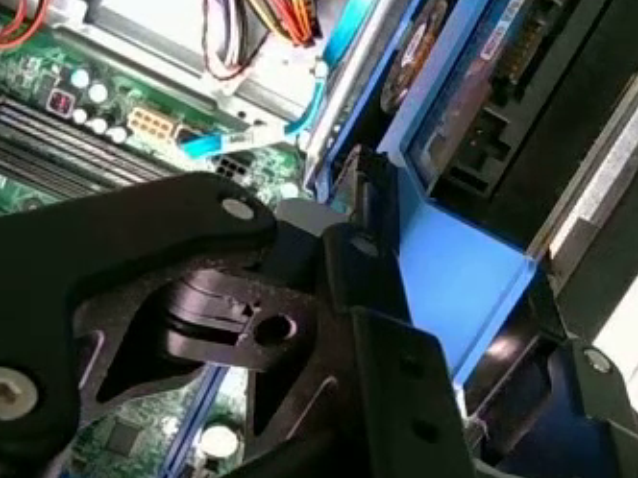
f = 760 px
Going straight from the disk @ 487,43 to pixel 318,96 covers 6.9 inches.
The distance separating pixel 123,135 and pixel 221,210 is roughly 10.5 inches.
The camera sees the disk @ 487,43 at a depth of 5.4 inches.
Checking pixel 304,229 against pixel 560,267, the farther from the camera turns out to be pixel 560,267.
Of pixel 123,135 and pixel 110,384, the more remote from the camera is pixel 123,135.
